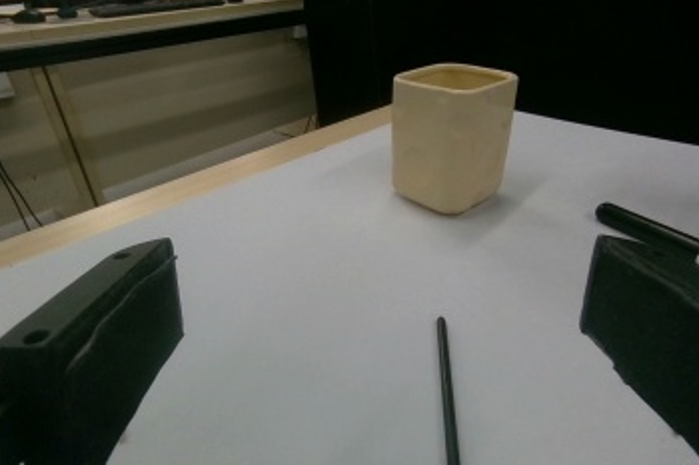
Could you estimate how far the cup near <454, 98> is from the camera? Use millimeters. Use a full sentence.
Relative to the camera, the cup near <454, 98> sits at a depth of 317 mm.
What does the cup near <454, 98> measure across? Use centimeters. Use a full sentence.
The cup near <454, 98> is roughly 9.6 cm across.
